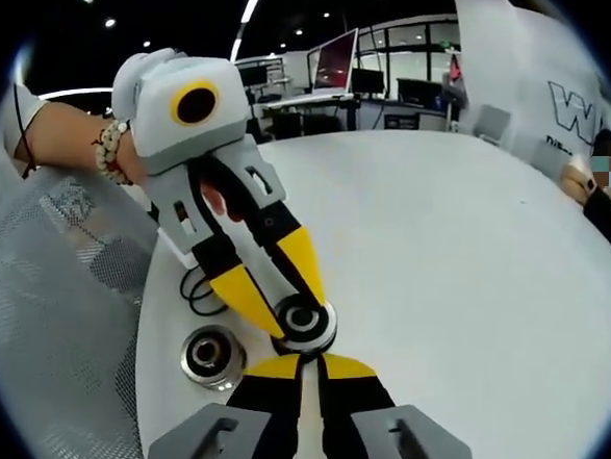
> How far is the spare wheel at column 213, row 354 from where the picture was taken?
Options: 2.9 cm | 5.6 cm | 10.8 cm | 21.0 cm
10.8 cm
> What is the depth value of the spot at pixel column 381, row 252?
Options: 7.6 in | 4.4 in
7.6 in
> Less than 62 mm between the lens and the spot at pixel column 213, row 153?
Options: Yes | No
No
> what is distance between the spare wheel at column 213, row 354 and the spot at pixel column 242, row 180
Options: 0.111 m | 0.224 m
0.111 m
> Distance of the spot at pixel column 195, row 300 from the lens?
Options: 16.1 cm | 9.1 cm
16.1 cm
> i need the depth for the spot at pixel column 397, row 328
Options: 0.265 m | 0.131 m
0.131 m
